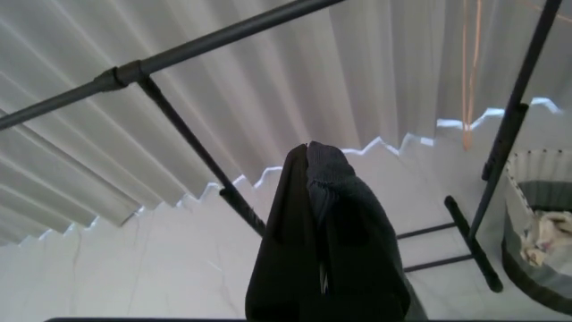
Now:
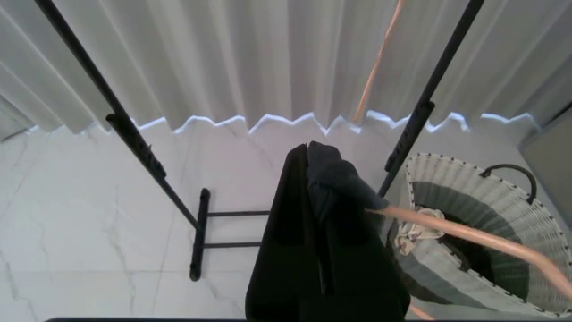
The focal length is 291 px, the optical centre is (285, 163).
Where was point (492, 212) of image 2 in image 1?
out of view
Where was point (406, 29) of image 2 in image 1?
[458, 35]
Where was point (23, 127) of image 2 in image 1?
[133, 210]
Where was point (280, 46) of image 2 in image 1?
[336, 87]
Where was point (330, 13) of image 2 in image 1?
[378, 44]
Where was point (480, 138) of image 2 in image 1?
out of view
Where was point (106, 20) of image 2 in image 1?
[187, 107]
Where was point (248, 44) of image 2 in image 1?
[307, 92]
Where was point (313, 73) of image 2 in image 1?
[372, 101]
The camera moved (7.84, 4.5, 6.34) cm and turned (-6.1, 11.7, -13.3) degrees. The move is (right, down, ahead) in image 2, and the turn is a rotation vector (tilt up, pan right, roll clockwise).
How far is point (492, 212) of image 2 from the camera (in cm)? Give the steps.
In image 1: out of view, so can't triangulate
Depth by eye ≈ 95.7 cm
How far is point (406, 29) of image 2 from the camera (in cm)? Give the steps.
In image 1: (458, 35)
Lens distortion: small
Without the rotation = (458, 35) rotated by (6.1, -11.7, 13.3) degrees = (417, 47)
Disparity in y = 47 − 29 = 18 px
Pixels from centre = 47 − 163 = -116 px
Depth = (focal length × move down − pixels from centre × move ahead) / disparity = (291 × 4.5 − (-116) × 6.34) / 18 = (1309.5 − (-735.44)) / 18 = 2044.94 / 18 = 113.6 cm
